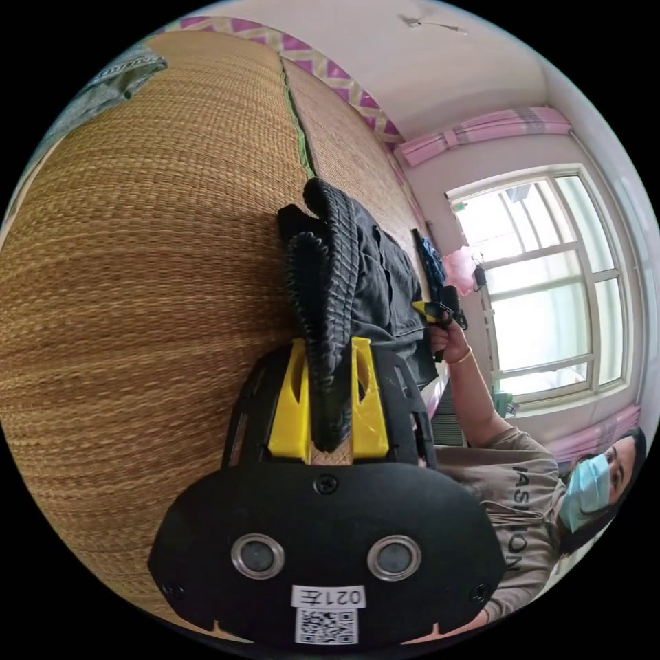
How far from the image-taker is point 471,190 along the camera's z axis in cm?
160.6

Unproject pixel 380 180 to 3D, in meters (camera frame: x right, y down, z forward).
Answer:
(0.250, -0.825, 0.819)

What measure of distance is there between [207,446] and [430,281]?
1219mm

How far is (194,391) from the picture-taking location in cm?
13.9

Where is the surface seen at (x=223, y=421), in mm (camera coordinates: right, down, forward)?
(-102, 80, 154)

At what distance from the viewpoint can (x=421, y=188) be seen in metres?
1.899

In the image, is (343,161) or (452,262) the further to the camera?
(452,262)

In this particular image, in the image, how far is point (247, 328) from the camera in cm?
19.1

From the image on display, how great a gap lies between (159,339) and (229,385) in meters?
0.076

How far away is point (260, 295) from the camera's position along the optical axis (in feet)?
0.686

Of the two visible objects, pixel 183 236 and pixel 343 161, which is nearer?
pixel 183 236

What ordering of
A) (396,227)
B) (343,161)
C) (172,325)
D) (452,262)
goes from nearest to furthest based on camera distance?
(172,325), (343,161), (396,227), (452,262)

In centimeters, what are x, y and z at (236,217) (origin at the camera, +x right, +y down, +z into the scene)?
(-11.6, -14.1, 19.0)

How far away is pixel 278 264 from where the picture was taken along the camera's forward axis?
0.235 metres

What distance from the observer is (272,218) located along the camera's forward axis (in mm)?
235

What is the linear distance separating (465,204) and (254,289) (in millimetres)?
2831

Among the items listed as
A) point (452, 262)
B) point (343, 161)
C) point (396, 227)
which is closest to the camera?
point (343, 161)

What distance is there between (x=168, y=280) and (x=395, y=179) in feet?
5.764

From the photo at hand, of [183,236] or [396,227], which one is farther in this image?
[396,227]

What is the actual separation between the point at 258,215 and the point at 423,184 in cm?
272.3

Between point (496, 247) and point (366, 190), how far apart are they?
7.649 feet

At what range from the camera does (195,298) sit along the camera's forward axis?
15.1 cm

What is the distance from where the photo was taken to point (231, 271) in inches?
7.18
